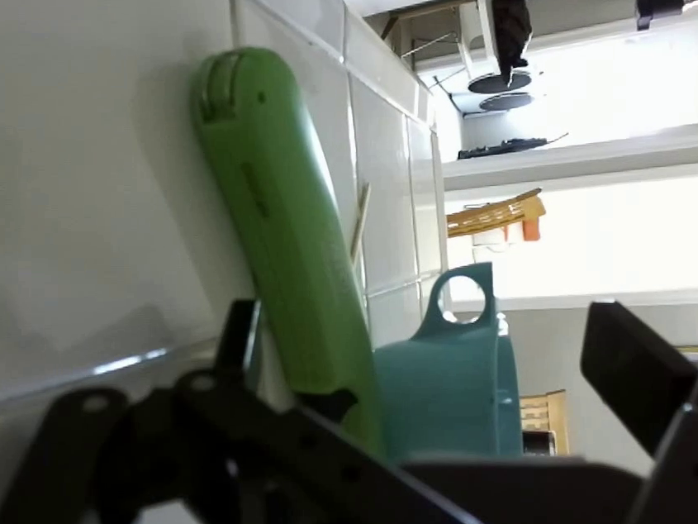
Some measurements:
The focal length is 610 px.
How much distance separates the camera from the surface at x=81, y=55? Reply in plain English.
The estimated depth of the surface at x=81, y=55 from the camera is 0.127 metres.
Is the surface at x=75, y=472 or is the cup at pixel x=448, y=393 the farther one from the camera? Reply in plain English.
Out of the surface at x=75, y=472 and the cup at pixel x=448, y=393, the one further from the camera is the cup at pixel x=448, y=393.
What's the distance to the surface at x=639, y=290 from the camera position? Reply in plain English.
The distance between the lens and the surface at x=639, y=290 is 4.772 metres.
